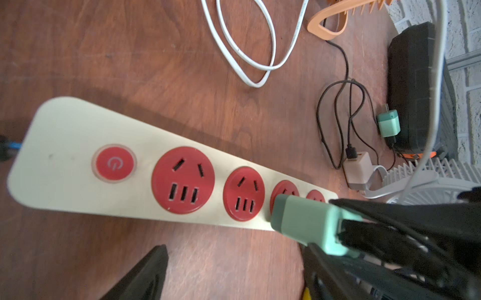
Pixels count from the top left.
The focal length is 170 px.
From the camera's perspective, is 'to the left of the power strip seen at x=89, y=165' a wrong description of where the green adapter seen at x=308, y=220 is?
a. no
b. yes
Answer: b
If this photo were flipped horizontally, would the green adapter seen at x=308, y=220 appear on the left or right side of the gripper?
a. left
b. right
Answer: a
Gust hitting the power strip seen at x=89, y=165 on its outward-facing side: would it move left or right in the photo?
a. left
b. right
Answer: b
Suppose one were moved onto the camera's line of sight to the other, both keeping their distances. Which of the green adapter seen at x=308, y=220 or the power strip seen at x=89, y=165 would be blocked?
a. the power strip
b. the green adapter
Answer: b
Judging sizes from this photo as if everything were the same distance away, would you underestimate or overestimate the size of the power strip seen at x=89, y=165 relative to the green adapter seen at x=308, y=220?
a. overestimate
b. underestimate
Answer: a
